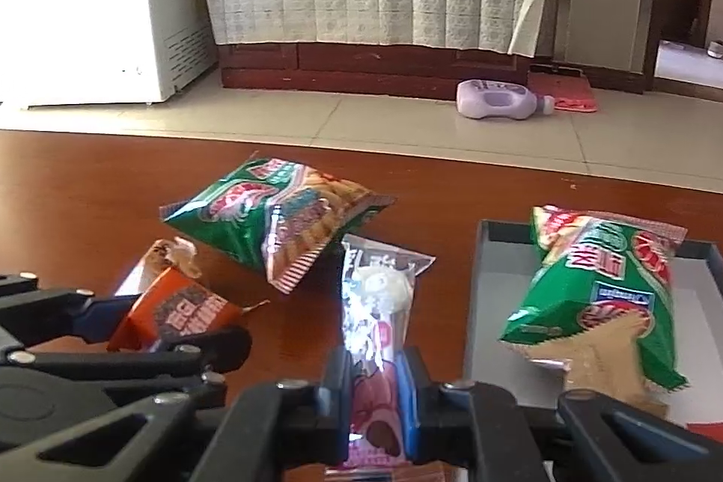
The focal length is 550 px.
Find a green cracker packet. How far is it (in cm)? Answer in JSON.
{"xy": [271, 214], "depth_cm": 34.4}
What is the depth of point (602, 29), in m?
2.039
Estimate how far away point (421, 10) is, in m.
1.789
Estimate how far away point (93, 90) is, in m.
1.938
